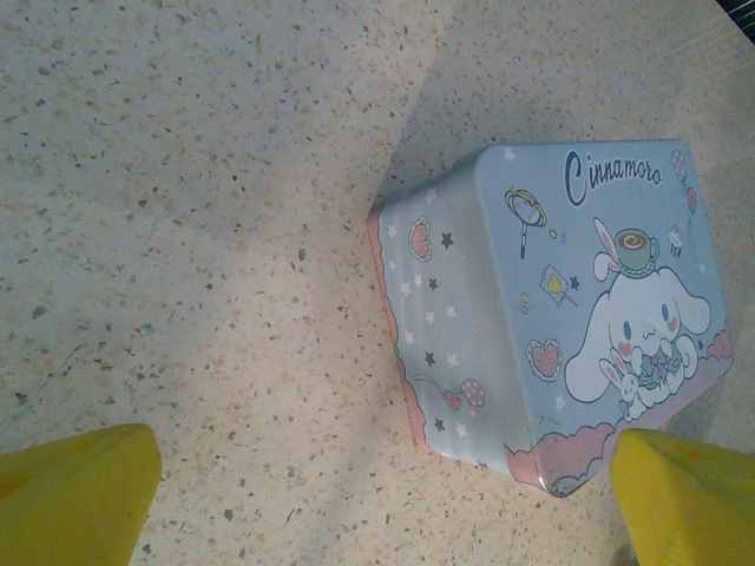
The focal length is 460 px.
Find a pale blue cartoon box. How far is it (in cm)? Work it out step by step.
Position in the image: (549, 276)
Edge pixels: (521, 145), (593, 474)
Apparent size = √((593 - 521)² + (474 - 145)²) = 337 px
Actual size ≈ 12.6 cm
Distance from the camera = focal length · actual size / apparent size = 460 · 12.6 / 337 = 17.2 cm
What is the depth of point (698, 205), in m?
0.246
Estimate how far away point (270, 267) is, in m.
0.191
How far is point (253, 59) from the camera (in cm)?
19.8
